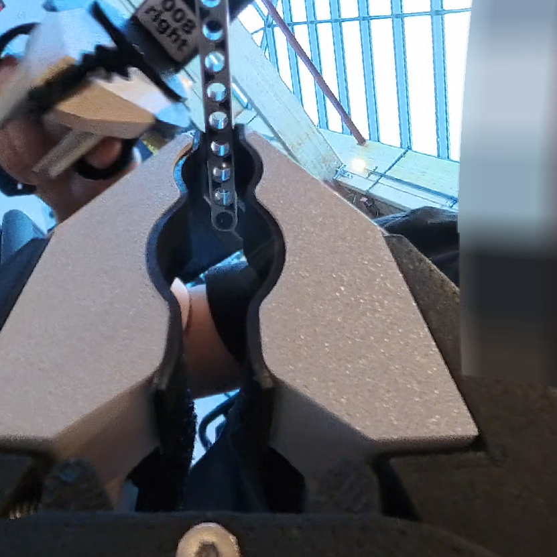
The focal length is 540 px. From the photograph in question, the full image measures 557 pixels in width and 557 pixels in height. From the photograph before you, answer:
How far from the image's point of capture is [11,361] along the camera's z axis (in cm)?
7.3

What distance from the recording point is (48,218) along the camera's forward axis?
0.764 meters

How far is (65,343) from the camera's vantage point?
0.076m

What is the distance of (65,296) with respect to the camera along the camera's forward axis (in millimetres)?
82

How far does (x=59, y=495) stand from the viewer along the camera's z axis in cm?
6.1

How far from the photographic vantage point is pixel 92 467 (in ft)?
0.210

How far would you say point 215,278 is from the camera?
19.45 inches

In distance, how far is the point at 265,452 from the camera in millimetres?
370
